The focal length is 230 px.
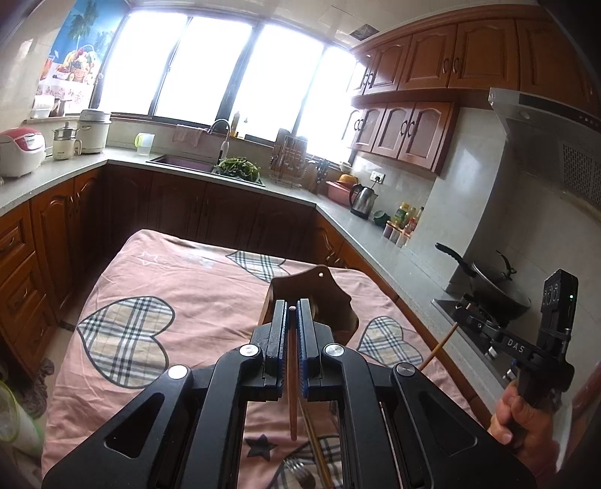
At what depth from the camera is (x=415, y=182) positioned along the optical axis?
4.545 feet

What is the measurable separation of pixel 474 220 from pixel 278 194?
44.07 inches

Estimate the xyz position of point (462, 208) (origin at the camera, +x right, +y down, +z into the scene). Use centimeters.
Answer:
(77.7, -17.2, 81.5)

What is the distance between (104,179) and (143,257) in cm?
109.2

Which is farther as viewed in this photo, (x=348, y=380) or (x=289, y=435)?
(x=289, y=435)

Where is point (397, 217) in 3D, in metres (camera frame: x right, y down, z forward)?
(0.734, -0.196, 1.451)

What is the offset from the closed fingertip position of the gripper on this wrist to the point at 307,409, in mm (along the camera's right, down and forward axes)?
(29, 226, 174)

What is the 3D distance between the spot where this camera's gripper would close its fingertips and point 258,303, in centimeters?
39.8

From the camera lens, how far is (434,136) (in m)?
0.93

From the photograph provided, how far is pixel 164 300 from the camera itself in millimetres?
409

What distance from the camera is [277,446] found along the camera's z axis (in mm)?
229

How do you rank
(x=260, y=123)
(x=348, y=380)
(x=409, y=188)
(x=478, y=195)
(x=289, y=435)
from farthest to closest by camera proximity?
(x=260, y=123) → (x=409, y=188) → (x=478, y=195) → (x=289, y=435) → (x=348, y=380)

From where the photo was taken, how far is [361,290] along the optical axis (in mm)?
731

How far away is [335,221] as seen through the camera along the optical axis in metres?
1.25

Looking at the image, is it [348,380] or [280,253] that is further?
[280,253]

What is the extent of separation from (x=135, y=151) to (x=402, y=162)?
6.309 ft

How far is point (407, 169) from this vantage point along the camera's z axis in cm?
138.4

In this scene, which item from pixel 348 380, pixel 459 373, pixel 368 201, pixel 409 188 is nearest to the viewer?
pixel 348 380

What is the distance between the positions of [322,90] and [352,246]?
167.9cm

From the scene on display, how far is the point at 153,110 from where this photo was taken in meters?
1.54

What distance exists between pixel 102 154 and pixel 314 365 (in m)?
1.79

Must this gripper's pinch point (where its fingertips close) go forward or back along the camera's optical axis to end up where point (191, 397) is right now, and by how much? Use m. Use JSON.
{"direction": "back", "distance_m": 0.072}

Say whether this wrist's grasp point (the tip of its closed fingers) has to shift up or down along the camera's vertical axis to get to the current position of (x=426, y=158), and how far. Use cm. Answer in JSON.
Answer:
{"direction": "up", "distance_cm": 48.8}

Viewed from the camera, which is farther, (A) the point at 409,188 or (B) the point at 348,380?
(A) the point at 409,188

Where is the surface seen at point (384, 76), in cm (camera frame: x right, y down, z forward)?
(65.3, -116.8, 118.2)

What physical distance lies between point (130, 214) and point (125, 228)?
0.11 m

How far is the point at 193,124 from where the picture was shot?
1.70m
